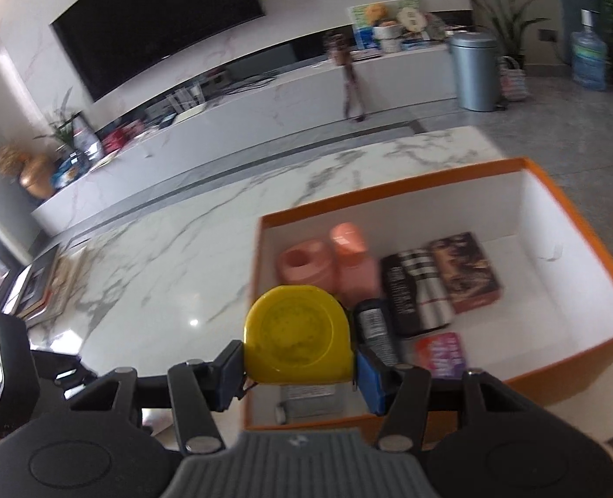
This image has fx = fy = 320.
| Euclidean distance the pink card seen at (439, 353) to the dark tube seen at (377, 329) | 6 cm |
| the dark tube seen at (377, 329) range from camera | 29 cm |
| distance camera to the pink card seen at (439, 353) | 27 cm |
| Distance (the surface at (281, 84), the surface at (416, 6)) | 94 cm |
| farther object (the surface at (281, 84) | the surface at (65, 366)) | the surface at (281, 84) |
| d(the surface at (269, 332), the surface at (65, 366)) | 28 cm |
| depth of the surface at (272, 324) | 13 cm |
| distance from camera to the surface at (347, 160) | 59 cm |
